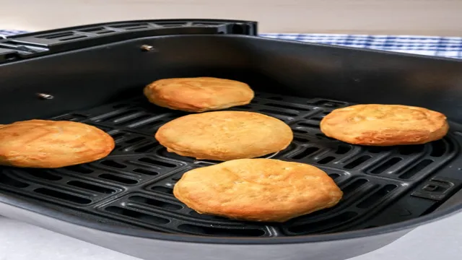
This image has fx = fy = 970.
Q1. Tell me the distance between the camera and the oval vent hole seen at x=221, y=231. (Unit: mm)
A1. 408 mm

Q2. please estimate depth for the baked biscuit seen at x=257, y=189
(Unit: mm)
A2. 426 mm

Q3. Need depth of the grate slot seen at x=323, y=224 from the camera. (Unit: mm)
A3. 415 mm

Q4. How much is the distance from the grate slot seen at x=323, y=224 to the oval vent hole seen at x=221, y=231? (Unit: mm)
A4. 44 mm

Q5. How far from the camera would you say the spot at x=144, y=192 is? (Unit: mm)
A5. 446 mm

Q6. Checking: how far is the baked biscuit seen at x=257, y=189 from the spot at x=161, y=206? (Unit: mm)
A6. 44 mm

